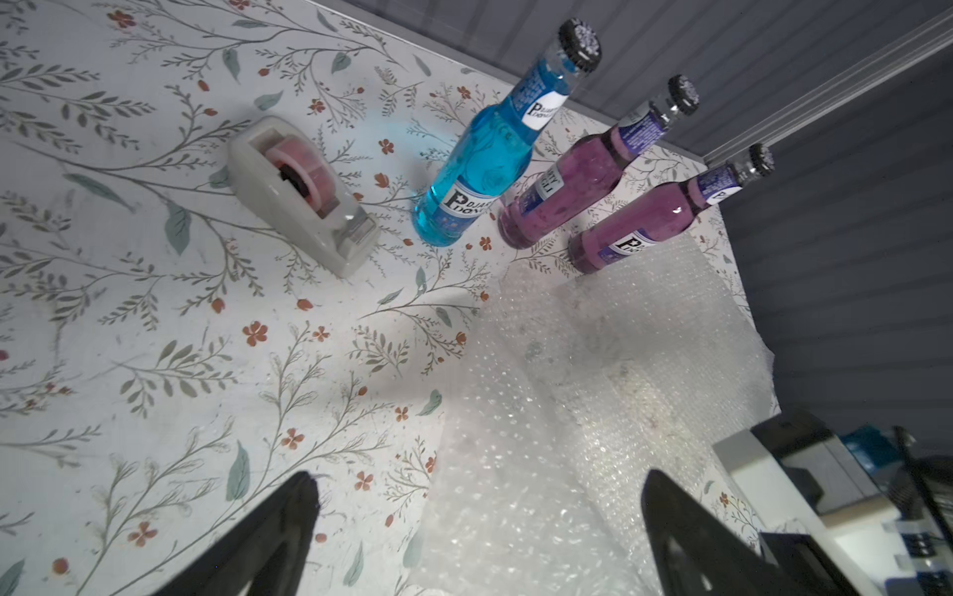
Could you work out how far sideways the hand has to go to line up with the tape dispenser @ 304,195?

0.132 m to the left

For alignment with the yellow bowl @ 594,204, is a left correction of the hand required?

This image doesn't seem to have a yellow bowl in it.

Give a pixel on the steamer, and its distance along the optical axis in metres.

This photo doesn't show any steamer.

